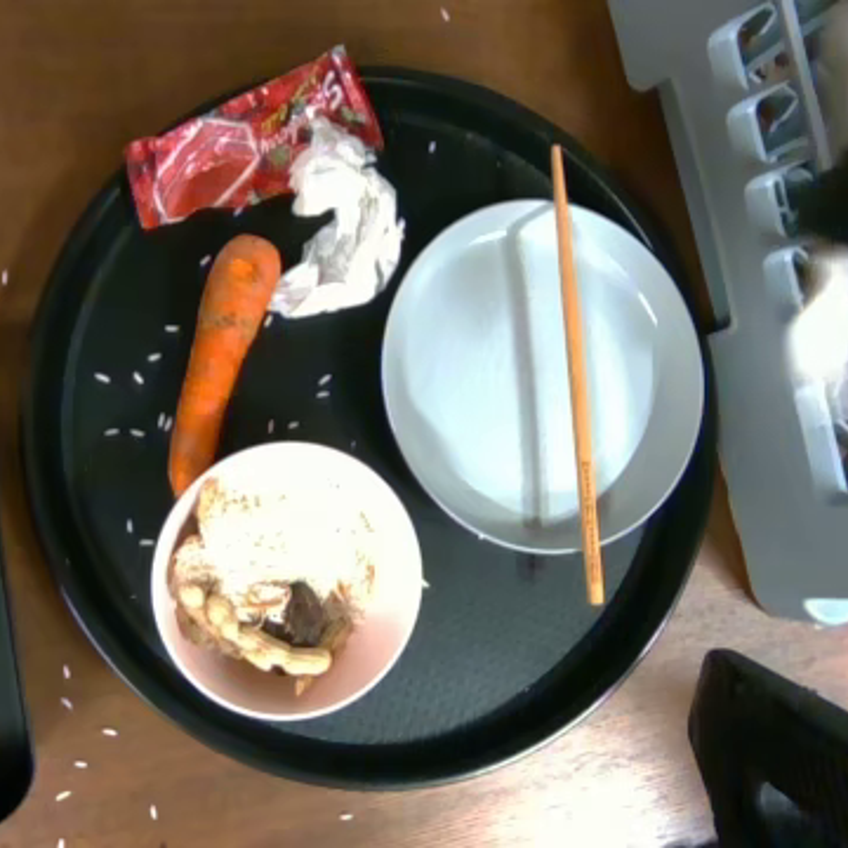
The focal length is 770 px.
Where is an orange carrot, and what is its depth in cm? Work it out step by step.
Location: (246, 267)
Edge pixels: (170, 481), (257, 239)
Apparent size = √((257 - 170)² + (481 - 239)²) = 257 px
Physical size ≈ 12.2 cm
Depth = focal length · physical size / apparent size = 770 · 12.2 / 257 = 36.6 cm
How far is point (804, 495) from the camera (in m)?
0.403
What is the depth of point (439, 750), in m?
0.397
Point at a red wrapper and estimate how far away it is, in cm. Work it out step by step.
Location: (215, 166)
Edge pixels: (134, 202), (367, 94)
Apparent size = √((367 - 134)² + (202 - 94)²) = 257 px
Physical size ≈ 13.0 cm
Depth = focal length · physical size / apparent size = 770 · 13.0 / 257 = 38.9 cm
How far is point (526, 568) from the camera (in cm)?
41.8
